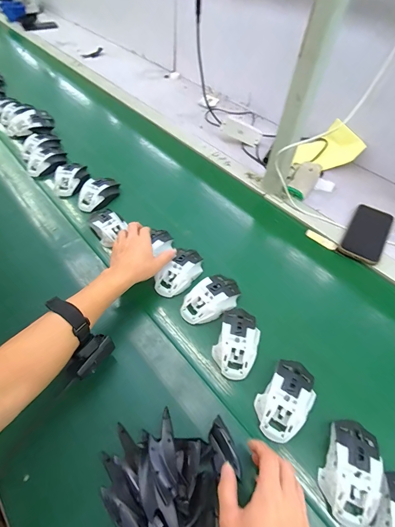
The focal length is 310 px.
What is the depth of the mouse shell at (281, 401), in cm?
43.7
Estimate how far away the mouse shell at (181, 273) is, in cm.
57.7
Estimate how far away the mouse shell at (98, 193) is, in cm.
72.2
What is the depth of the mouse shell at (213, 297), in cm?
54.0
